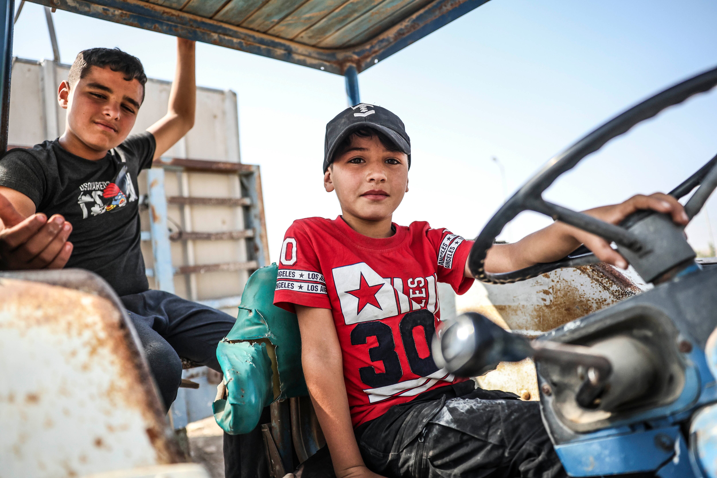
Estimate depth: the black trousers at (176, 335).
Estimated at 181.2 cm.
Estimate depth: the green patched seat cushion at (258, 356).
Estimated at 128.9 cm.
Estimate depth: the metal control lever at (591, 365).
Estimated at 84.8 cm.
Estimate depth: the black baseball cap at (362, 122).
Estimated at 146.4 cm.
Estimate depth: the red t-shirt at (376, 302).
Estimated at 138.9 cm.
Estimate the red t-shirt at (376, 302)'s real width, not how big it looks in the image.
It measures about 39.4 cm.
